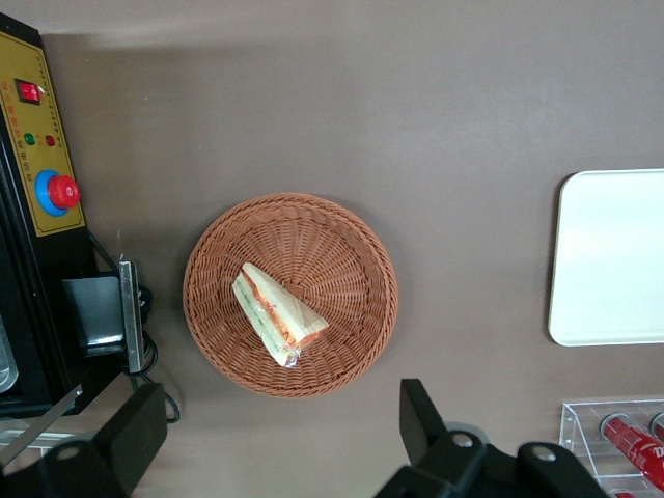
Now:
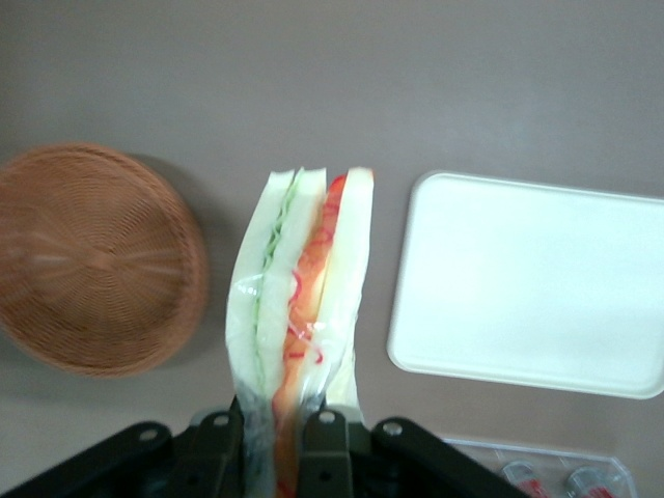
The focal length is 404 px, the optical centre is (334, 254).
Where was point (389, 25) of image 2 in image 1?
[525, 53]
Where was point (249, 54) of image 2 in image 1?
[406, 95]
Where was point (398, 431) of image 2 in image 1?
on the gripper
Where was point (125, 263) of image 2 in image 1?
[312, 292]
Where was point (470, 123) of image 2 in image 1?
[601, 126]
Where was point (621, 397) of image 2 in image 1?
out of view
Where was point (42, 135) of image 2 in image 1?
[226, 191]
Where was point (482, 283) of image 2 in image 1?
[623, 260]
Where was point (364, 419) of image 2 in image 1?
[529, 395]
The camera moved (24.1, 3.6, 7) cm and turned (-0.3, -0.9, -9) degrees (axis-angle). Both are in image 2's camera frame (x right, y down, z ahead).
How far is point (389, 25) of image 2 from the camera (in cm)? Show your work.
Match in image 1: (525, 53)
Lens distortion: small
Without the rotation = (525, 53) rotated by (0.3, 0.9, 9) degrees = (563, 82)
Shift in x = 563 − 389 = 174 px
Pixels from centre = 563 − 334 = 229 px
Depth = (focal length × move right − pixels from centre × move ahead) / shift = (404 × 24.1 − 229 × 7) / 174 = (9736.4 − 1603) / 174 = 8133.4 / 174 = 46.7 cm
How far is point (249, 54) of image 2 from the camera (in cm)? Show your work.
Match in image 1: (406, 95)
Lens distortion: small
Without the rotation = (406, 95) rotated by (0.3, 0.9, 9) degrees = (437, 106)
Shift in x = 437 − 249 = 188 px
Pixels from centre = 437 − 334 = 103 px
Depth = (focal length × move right − pixels from centre × move ahead) / shift = (404 × 24.1 − 103 × 7) / 188 = (9736.4 − 721) / 188 = 9015.4 / 188 = 48.0 cm
